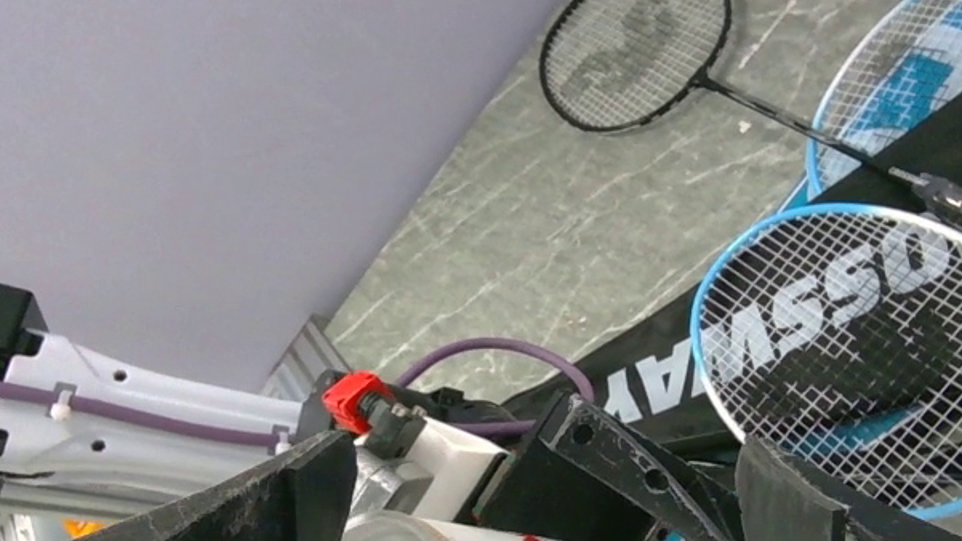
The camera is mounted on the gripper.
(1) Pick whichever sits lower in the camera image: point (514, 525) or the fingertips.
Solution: In the camera image, point (514, 525) appears lower than the fingertips.
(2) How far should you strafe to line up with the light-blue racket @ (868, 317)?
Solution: 20.4 cm right.
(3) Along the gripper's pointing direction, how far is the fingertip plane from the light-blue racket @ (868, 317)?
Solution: 24.4 cm ahead.
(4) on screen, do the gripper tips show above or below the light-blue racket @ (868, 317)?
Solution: In the photo, the gripper tips are below the light-blue racket @ (868, 317).
